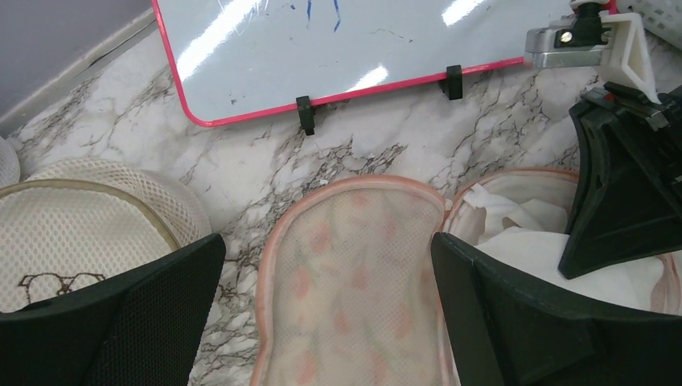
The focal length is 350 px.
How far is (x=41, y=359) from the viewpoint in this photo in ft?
0.193

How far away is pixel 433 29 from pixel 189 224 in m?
0.284

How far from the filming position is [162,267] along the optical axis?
0.332 ft

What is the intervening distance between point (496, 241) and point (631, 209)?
0.089m

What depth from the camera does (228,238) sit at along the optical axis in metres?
0.358

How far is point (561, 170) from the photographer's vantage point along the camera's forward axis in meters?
0.302

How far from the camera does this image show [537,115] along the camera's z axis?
1.119 feet

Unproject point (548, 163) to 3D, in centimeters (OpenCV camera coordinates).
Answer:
(19.4, -3.2, 32.9)

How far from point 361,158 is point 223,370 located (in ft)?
0.800

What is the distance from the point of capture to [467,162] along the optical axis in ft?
1.118

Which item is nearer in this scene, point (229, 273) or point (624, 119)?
point (624, 119)

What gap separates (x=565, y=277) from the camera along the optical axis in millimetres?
258

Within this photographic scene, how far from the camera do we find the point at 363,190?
13.63 inches

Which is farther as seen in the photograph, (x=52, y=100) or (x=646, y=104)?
(x=52, y=100)

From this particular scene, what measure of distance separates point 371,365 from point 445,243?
0.220m

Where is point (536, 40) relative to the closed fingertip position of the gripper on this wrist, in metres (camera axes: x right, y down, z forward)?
(0.123, -0.113, 0.059)

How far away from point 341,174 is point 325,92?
0.272ft

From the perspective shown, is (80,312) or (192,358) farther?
(192,358)

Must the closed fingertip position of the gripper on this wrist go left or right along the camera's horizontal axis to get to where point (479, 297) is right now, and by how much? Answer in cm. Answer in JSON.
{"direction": "right", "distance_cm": 4.7}

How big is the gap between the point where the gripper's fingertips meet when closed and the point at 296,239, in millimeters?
203

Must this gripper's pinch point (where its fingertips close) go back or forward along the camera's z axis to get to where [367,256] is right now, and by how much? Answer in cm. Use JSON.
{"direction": "forward", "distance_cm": 18.3}

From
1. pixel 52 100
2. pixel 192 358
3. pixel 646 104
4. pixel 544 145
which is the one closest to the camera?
pixel 192 358

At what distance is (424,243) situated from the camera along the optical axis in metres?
0.328

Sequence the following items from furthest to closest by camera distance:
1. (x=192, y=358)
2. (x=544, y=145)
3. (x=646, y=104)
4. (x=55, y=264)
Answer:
1. (x=544, y=145)
2. (x=55, y=264)
3. (x=646, y=104)
4. (x=192, y=358)

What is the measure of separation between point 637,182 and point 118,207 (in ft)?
1.160

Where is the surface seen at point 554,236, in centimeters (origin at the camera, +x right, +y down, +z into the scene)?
(15.8, 2.9, 26.0)

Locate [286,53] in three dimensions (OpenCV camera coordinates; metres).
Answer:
(-0.055, -0.138, 0.332)
